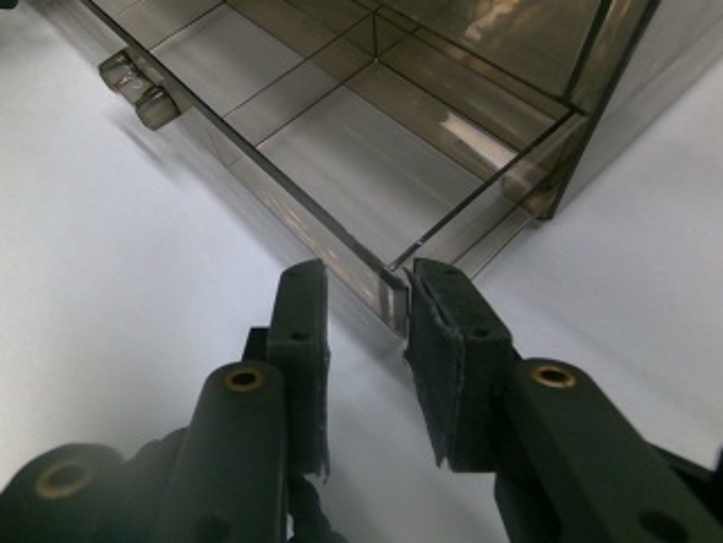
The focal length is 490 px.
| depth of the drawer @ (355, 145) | 157 millimetres |
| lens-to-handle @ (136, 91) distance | 146 millimetres |
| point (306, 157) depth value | 156 millimetres |
